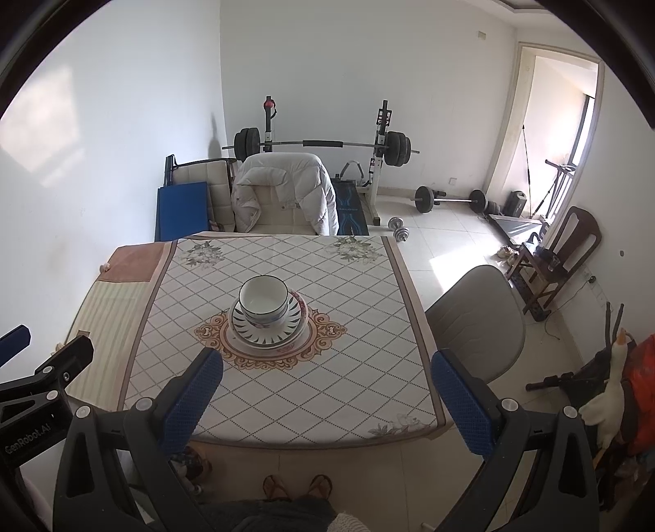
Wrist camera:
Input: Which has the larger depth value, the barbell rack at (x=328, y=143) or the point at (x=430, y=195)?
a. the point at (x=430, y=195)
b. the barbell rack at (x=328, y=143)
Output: a
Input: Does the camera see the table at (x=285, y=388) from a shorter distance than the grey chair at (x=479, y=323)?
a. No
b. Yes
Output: b
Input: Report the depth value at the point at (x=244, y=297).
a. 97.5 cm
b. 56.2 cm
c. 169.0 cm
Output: b
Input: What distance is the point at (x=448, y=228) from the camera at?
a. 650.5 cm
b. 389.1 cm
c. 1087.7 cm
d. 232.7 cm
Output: d
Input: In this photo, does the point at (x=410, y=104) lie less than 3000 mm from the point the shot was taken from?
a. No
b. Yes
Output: b
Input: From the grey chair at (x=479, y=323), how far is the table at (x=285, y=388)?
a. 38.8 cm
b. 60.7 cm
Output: b
